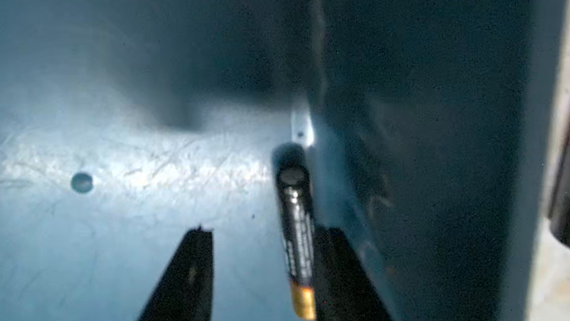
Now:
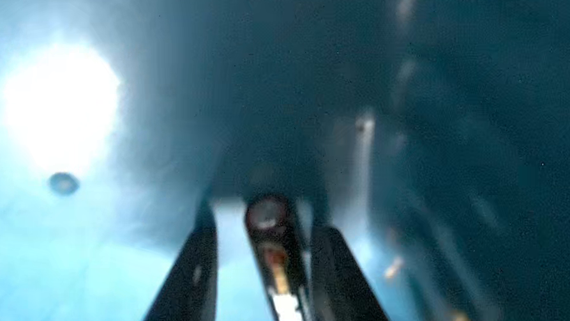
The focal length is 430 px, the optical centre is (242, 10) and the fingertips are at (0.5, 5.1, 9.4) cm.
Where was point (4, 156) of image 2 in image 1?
[39, 163]
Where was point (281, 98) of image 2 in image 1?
[240, 111]
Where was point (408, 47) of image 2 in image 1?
[323, 70]
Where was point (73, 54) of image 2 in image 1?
[94, 84]
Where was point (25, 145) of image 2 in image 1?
[56, 154]
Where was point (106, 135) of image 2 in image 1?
[115, 144]
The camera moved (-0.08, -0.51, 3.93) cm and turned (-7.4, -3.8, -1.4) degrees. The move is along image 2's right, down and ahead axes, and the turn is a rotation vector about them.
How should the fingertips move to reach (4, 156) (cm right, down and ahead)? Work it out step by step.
Same point in image 1: (39, 163)
Lens distortion: small
With the camera's turn undone = (39, 163) rotated by (7.4, 3.8, 1.4) degrees = (76, 95)
Parallax in x = 76 − 4 = 72 px
Pixels from centre = 76 − 242 = -166 px
Depth = (focal length × move right − pixels from centre × move ahead) / parallax = (430 × (-0.08) − (-166) × 3.93) / 72 = (-34.4 − (-652.38)) / 72 = 617.98 / 72 = 8.6 cm
Right of the camera ≈ -4.8 cm
Down from the camera ≈ 2.7 cm
Offset = (right, down, depth) − fingertips = (-4.8, 2.7, 8.6) − (0.5, 5.1, 9.4) = (-5.3, -2.4, -0.8) cm
Between the fingers? no
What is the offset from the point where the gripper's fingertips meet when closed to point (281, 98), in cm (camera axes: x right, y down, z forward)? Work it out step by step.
Same point in image 1: (240, 111)
Lens distortion: small, but non-square pixels can throw off triangulation
Depth by eye ≈ 8.4 cm
Right of the camera = (x − centre x) × depth / focal length = (281 − 242) × 8.4 / 430 = 0.8 cm
Down from the camera = (y − centre y) × depth / focal length = (98 − 10) × 8.4 / 430 = 1.7 cm
Offset = (right, down, depth) − fingertips = (0.8, 1.7, 8.4) − (0.5, 5.1, 9.4) = (0.3, -3.4, -1.0) cm
Between the fingers? no
